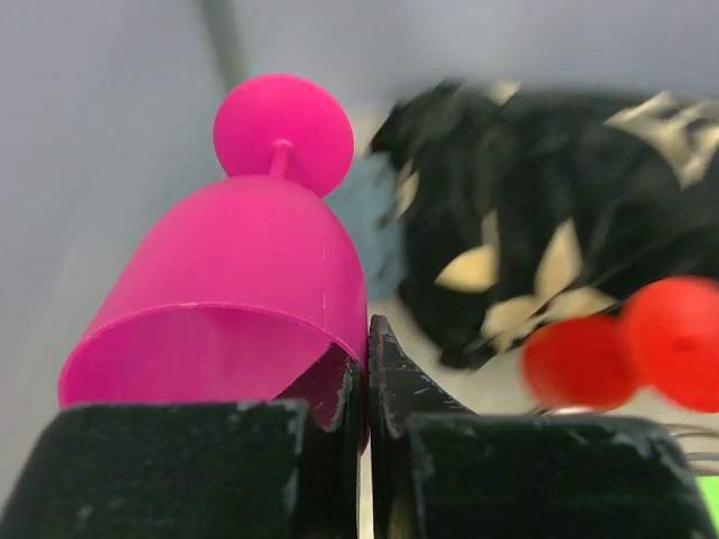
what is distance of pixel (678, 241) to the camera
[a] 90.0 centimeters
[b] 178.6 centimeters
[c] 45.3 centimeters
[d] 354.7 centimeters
c
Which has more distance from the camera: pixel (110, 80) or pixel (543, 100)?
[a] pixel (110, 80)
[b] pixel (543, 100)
b
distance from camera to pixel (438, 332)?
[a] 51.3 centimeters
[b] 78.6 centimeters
a
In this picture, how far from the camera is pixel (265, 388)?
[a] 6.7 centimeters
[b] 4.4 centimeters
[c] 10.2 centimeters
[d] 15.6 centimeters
d
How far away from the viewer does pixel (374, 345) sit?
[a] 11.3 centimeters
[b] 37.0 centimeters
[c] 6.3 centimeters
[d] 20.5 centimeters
a
